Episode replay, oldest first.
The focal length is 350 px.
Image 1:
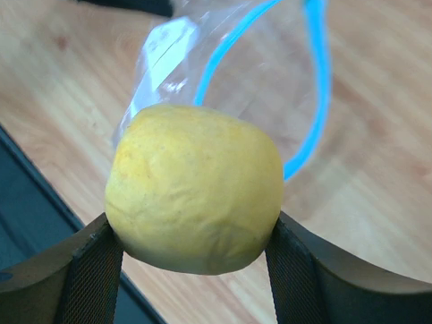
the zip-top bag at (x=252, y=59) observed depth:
32.4 cm
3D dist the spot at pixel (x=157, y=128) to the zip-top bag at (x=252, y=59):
23.5 cm
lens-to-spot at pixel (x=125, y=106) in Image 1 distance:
34.8 cm
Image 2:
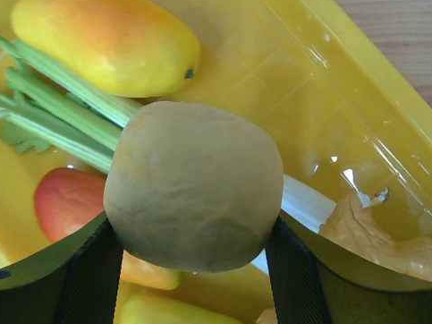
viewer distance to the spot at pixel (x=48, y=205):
21.4 cm
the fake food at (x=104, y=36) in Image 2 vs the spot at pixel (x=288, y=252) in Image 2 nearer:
The spot at pixel (x=288, y=252) in Image 2
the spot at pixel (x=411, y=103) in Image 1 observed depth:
29.6 cm
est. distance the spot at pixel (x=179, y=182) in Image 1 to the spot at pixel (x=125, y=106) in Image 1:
26.6 cm
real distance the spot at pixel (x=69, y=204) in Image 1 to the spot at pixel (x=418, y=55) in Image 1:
35.5 cm
